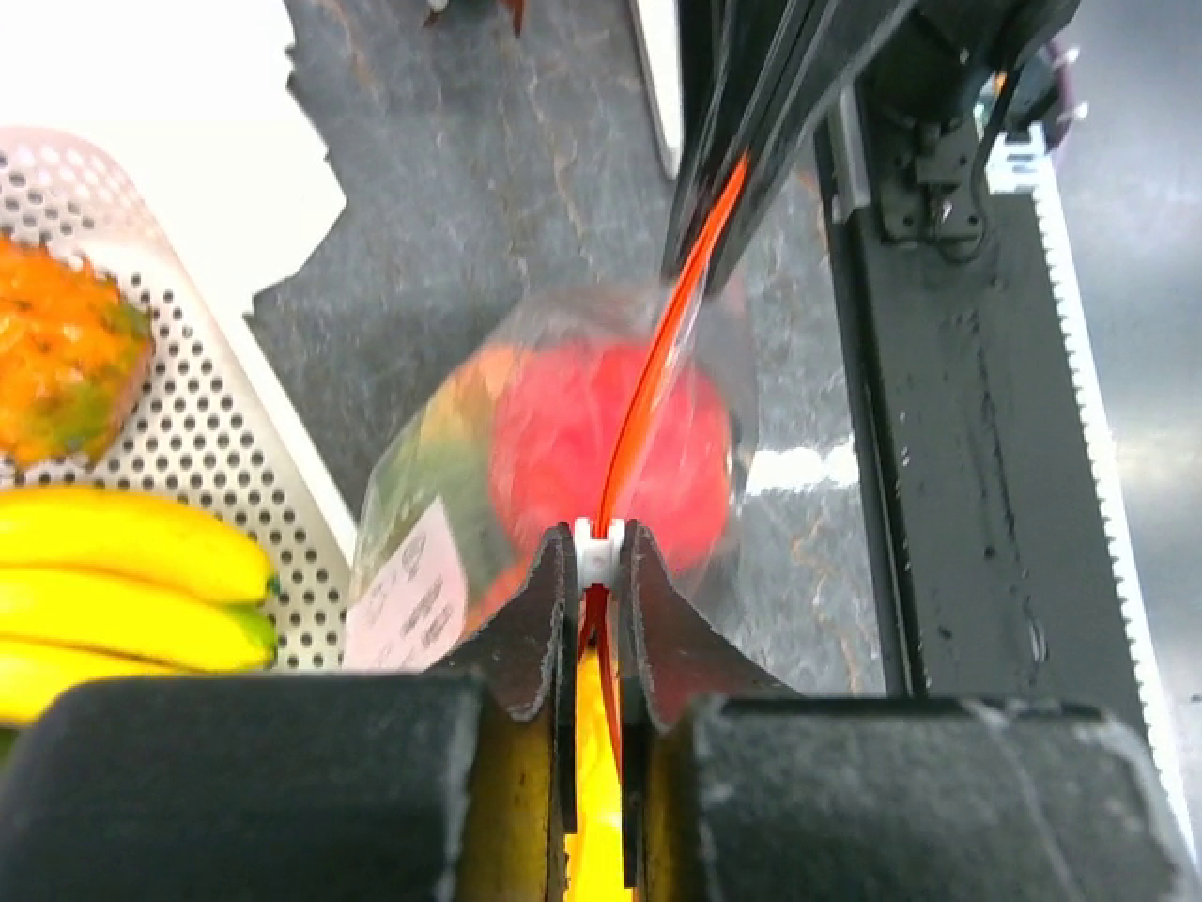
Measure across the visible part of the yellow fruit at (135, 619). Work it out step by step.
Real size: about 3.3 cm
Edges: (130, 655), (142, 581)
Size in the image = sqrt((142 - 130)^2 + (655 - 581)^2) = 75 px
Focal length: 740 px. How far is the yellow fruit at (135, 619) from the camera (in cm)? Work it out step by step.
Depth = focal length * real size / size in the image = 740 * 3.3 / 75 = 32.6 cm
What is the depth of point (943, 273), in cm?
43.2
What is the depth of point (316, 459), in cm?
30.3
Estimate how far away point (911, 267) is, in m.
0.433
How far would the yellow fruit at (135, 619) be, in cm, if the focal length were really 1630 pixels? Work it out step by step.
Depth = focal length * real size / size in the image = 1630 * 3.3 / 75 = 71.7 cm
